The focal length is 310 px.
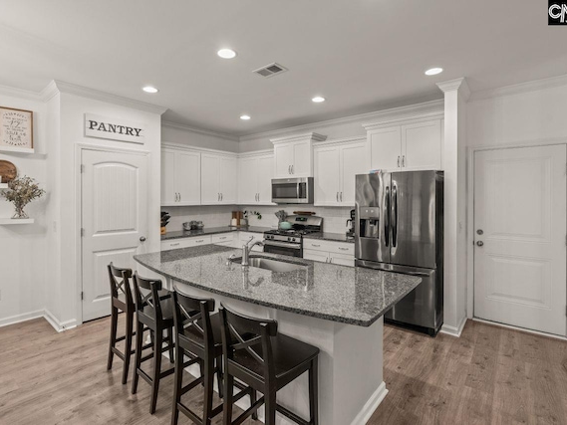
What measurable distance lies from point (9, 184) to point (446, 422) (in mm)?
4635

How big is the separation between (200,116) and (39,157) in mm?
2130

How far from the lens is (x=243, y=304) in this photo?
214cm

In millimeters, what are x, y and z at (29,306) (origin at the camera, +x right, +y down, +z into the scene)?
(-3086, 1137, 3743)

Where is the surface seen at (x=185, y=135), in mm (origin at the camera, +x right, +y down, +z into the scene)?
(-1695, -1328, 5399)

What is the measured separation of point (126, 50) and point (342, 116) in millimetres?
3088

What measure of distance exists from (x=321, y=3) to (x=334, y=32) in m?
0.37

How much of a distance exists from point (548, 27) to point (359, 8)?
4.74 ft

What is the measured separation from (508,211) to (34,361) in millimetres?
4997

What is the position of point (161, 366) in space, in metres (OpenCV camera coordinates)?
(-1.05, 1.34, 2.69)

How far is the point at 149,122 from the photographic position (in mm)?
4162

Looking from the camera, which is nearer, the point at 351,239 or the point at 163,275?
the point at 163,275

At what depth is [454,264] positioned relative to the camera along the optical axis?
341 cm

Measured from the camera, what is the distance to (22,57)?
2.73 metres

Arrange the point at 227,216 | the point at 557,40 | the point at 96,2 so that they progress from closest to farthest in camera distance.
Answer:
the point at 96,2 → the point at 557,40 → the point at 227,216

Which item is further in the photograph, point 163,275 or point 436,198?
point 436,198

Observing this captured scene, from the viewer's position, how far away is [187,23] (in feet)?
7.34

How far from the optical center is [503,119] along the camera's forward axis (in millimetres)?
3544

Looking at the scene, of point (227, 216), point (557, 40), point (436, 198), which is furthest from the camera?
point (227, 216)

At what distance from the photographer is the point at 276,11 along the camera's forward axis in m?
2.11

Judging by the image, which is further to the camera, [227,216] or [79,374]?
[227,216]

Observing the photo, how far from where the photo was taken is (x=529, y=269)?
11.4ft

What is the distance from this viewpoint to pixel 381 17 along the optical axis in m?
2.18
